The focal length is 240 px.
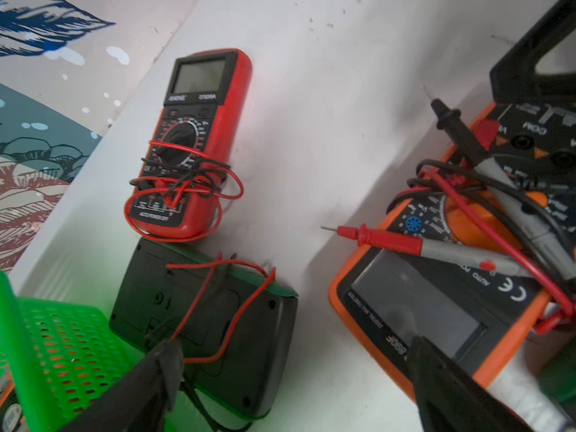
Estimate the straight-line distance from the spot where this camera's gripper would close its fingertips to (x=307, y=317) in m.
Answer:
0.095

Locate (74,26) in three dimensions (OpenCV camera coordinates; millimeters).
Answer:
(-278, -232, 319)

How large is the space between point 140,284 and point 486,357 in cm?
24.6

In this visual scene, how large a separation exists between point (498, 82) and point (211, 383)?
8.74 inches

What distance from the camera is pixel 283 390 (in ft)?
0.596

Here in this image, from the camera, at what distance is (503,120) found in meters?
0.136

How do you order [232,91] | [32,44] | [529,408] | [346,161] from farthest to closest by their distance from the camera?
1. [32,44]
2. [232,91]
3. [346,161]
4. [529,408]

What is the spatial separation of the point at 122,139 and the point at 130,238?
0.140 metres

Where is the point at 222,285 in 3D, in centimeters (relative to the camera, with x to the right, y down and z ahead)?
(-4.8, 4.8, 18.2)

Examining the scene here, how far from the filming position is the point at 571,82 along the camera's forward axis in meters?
0.079

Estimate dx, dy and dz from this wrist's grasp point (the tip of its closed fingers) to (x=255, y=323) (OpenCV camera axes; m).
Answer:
(-0.024, 0.018, 0.067)

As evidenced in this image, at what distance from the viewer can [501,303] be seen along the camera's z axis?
0.110 meters

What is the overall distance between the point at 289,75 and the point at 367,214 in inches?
6.20

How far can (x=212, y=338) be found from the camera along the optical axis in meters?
0.174

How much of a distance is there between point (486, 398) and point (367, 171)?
152 mm

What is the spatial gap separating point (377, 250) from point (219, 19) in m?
0.342

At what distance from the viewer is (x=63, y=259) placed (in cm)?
32.6

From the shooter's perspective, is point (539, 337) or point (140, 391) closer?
point (140, 391)

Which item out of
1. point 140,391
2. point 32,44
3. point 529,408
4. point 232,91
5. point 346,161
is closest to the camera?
point 140,391

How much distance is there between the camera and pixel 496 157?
0.130m

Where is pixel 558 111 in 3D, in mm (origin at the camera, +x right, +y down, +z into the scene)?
(149, -54, 127)

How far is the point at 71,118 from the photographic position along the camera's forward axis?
364mm

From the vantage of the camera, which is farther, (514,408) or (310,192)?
(310,192)

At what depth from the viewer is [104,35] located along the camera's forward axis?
340 mm

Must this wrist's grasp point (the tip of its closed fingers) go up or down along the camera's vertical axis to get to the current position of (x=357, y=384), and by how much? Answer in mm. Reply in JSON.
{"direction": "down", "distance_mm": 58}

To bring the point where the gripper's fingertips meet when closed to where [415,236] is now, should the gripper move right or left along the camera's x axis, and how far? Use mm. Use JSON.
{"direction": "right", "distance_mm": 68}
